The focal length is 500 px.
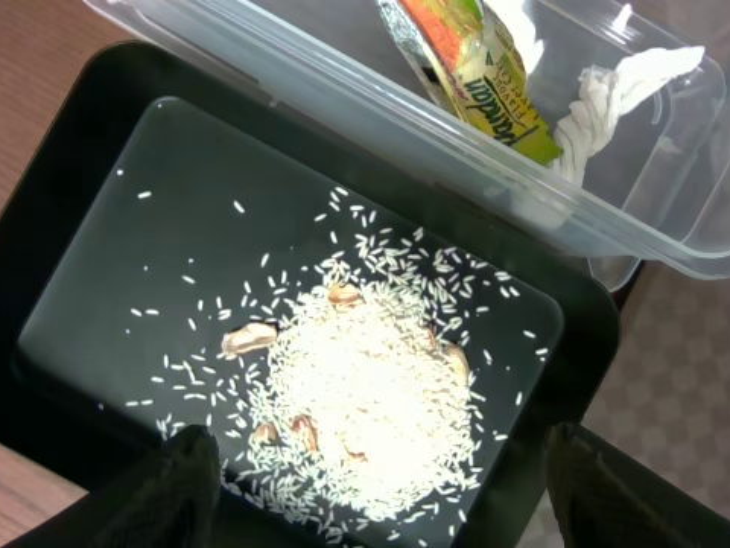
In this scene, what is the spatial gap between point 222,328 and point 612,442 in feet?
0.693

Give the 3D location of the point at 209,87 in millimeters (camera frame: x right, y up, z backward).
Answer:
(-76, 91, -241)

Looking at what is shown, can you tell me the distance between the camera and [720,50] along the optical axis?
0.762 feet

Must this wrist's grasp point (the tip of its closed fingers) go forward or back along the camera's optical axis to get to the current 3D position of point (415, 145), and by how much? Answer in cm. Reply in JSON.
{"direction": "forward", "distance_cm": 11.3}

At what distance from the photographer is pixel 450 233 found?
0.255 metres

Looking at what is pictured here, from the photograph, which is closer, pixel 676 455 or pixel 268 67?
pixel 268 67

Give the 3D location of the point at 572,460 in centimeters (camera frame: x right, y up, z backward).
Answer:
(3.5, -3.2, -8.3)

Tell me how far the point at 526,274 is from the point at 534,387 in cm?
5.9

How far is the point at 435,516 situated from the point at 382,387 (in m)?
0.073

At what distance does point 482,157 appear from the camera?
16.0cm

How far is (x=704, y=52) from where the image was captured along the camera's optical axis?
0.804 ft

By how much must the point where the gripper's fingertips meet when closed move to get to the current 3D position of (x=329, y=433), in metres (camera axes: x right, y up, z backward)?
(-0.020, -0.047, -0.158)

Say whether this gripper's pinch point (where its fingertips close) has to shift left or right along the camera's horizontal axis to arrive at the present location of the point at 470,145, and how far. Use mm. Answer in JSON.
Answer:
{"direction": "right", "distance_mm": 33}

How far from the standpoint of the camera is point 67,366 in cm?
25.8

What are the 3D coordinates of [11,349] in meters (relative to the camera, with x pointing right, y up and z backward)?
(-0.183, -0.039, -0.258)

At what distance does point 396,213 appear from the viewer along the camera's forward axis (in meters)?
0.258

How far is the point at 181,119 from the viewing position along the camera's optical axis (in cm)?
26.2

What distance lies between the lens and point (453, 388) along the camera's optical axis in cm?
25.3

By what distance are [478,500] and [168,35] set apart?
0.953ft

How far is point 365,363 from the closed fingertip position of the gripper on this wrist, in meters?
0.159

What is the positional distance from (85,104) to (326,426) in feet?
0.634

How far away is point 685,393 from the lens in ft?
0.832

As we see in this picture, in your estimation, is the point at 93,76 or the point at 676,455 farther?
the point at 676,455

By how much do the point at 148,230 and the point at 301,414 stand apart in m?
0.125
